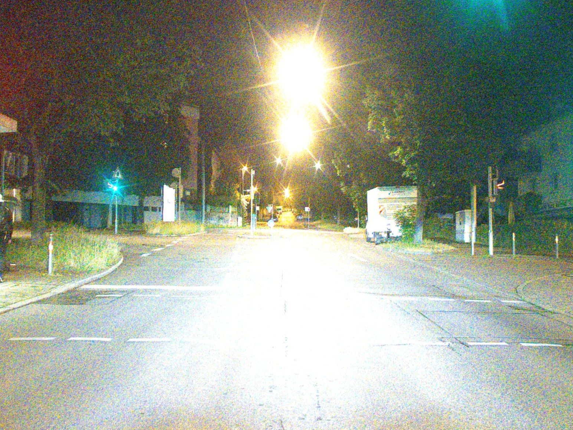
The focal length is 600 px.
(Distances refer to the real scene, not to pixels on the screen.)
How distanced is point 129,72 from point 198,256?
643 centimetres

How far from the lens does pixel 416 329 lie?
8.24m

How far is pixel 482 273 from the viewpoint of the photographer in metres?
16.2

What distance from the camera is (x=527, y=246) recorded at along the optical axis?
27479mm

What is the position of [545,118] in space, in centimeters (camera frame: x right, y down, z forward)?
(1899, -672, 4320)

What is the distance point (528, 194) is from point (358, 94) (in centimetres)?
1434

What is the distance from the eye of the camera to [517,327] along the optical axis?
8438 mm

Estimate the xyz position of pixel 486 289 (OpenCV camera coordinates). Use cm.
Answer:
(442, 158, 1309)

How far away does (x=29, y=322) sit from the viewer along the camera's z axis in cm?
865

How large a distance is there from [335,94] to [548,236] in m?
21.3

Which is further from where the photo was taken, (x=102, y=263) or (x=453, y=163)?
(x=453, y=163)

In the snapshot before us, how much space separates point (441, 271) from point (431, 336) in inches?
395

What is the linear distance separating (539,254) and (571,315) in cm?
1468

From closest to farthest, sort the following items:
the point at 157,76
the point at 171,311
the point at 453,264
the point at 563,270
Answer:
the point at 171,311 < the point at 563,270 < the point at 453,264 < the point at 157,76

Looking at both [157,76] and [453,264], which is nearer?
[453,264]

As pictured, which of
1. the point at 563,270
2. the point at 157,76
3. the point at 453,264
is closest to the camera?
the point at 563,270

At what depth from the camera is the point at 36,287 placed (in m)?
12.0

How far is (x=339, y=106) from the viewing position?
1706 inches

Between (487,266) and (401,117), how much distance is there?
9718mm

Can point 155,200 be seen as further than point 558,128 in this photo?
Yes

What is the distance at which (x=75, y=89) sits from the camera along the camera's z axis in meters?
17.9

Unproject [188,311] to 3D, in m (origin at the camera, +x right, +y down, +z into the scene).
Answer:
(-1.59, 1.49, 9.71)

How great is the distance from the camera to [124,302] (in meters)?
10.5
